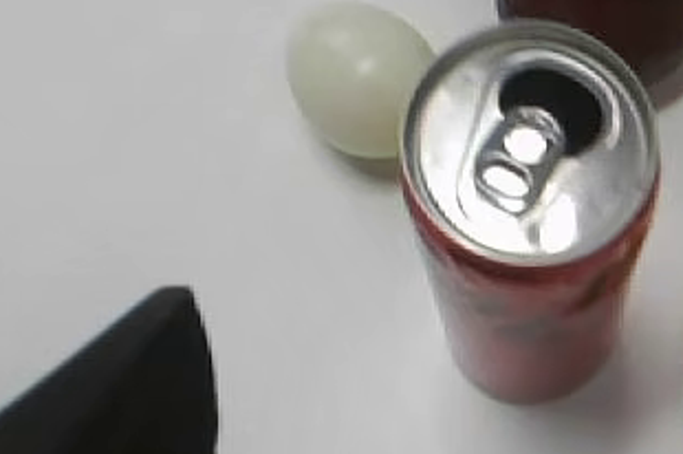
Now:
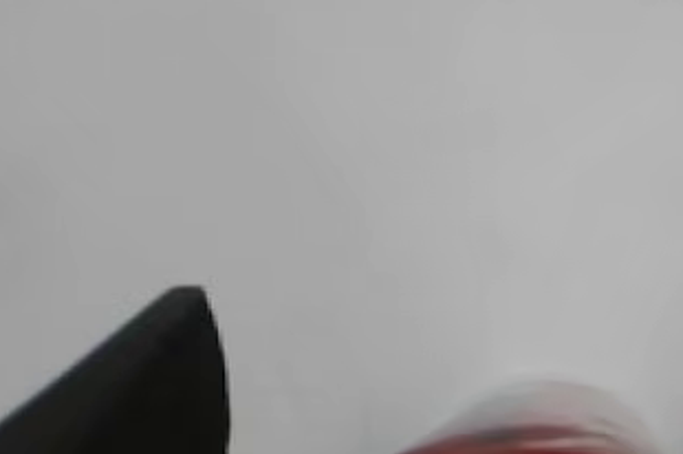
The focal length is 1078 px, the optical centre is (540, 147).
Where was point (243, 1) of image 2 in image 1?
out of view
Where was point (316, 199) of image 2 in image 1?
out of view
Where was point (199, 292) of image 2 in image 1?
on the gripper
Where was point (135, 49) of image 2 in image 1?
out of view
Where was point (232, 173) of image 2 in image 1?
out of view
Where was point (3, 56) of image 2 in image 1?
out of view
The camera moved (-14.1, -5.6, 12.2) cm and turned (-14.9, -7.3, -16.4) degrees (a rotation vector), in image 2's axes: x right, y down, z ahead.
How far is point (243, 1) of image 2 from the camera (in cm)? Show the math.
In image 1: out of view, so can't triangulate
Estimated depth ≈ 27.2 cm
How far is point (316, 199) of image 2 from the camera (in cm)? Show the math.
In image 1: out of view, so can't triangulate
Estimated depth ≈ 26.1 cm
